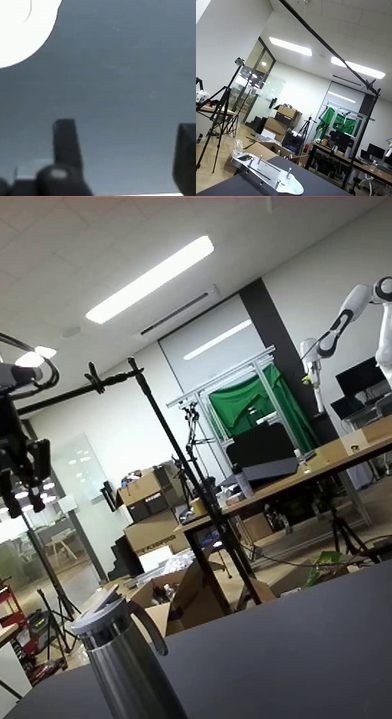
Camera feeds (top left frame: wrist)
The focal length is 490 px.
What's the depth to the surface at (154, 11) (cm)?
63.1 cm
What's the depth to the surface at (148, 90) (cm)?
68.9 cm
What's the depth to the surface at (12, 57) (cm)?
34.1 cm
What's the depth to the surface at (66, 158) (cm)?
14.1 cm
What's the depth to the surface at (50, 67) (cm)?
62.4 cm
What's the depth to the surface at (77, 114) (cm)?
67.3 cm
